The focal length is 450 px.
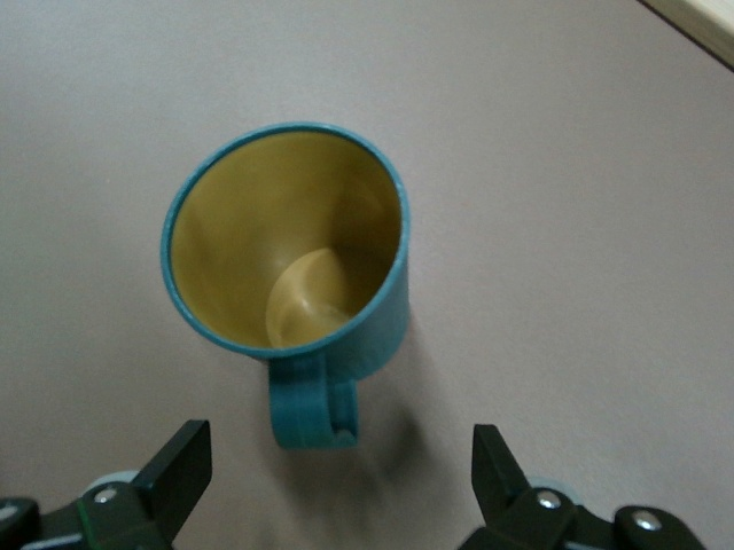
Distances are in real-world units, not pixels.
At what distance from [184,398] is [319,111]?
185 millimetres

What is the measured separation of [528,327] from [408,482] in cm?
9.3

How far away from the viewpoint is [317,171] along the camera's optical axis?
176mm

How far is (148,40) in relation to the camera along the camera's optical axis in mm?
317

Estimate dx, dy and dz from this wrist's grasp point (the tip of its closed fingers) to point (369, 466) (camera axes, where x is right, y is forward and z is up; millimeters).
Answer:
(10, 39, -24)

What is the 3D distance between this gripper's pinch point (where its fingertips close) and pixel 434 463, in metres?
0.06

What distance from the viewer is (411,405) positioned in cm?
21.1

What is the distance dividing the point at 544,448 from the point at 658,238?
0.12 m

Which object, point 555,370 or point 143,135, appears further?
point 143,135

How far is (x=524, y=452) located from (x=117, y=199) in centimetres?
26.7

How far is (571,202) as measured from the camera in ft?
0.79

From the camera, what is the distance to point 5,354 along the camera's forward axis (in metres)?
0.24

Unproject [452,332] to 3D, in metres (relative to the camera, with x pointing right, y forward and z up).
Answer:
(0.041, 0.221, -0.026)

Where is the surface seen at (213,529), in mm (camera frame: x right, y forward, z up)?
(-71, 200, -113)

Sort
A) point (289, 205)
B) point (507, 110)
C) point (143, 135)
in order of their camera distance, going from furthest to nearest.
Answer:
point (143, 135)
point (507, 110)
point (289, 205)

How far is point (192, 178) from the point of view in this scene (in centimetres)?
15.0

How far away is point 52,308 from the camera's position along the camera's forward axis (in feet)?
0.81

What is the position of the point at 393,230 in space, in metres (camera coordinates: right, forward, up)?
(0.010, 0.189, 0.021)

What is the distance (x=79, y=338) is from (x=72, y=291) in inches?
1.16

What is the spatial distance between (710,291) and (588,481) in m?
0.11

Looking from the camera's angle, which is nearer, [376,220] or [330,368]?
[330,368]

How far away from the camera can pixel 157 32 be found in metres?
0.32

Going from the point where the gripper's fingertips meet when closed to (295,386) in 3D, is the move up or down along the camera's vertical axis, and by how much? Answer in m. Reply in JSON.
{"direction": "up", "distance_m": 0.030}

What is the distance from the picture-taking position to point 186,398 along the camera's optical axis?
0.22 meters

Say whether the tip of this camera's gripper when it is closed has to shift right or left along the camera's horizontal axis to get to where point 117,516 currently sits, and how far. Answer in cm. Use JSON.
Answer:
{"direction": "left", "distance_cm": 4.6}

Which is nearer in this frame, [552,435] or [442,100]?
[552,435]

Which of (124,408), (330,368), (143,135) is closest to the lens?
(330,368)
